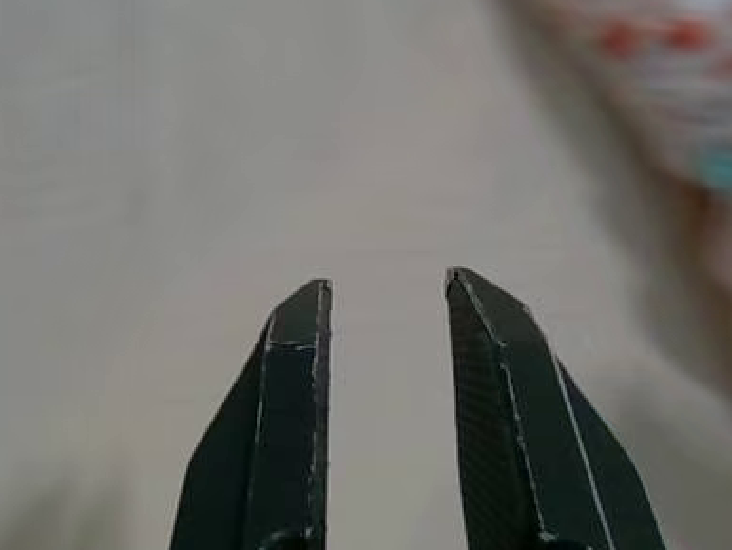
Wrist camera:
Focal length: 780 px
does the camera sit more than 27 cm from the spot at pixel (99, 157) Yes.
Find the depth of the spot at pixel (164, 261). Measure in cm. Around 37.5 cm.
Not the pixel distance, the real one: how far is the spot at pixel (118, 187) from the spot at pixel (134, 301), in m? Around 0.072 m.
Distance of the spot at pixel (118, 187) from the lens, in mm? Around 397 mm.
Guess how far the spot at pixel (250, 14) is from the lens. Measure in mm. Around 492 mm.
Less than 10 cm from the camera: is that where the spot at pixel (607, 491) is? Yes.
